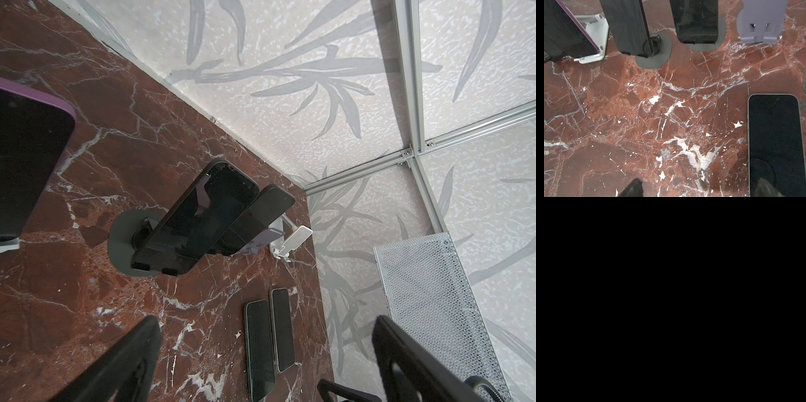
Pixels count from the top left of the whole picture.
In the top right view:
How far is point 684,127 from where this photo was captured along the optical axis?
0.257 meters

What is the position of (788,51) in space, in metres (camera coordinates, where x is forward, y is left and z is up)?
(0.231, -0.193, 0.075)

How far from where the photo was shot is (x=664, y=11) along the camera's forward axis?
0.358 m

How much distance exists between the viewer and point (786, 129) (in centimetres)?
19.4

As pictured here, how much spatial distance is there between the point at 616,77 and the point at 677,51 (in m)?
0.139

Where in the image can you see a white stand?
(596, 38)

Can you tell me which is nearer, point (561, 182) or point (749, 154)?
point (749, 154)

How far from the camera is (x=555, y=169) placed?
1.069ft

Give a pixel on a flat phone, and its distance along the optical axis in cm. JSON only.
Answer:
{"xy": [777, 150], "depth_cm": 19.2}

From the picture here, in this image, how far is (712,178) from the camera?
0.716 ft

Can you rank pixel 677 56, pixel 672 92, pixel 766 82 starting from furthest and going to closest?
pixel 677 56, pixel 672 92, pixel 766 82

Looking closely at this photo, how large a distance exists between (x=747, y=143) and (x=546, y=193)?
36.8 centimetres

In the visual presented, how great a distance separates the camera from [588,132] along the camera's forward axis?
0.326 metres

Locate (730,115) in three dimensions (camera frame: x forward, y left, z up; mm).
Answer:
(236, -91, -26)

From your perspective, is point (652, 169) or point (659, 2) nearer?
point (652, 169)

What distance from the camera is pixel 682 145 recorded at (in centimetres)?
24.9

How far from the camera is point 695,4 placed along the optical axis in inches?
8.56

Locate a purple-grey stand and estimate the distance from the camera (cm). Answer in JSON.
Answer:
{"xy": [762, 10], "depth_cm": 20.7}

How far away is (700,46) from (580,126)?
0.930ft

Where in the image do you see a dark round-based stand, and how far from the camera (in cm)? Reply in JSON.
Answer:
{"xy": [656, 59], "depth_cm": 32.2}

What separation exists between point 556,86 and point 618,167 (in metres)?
0.255
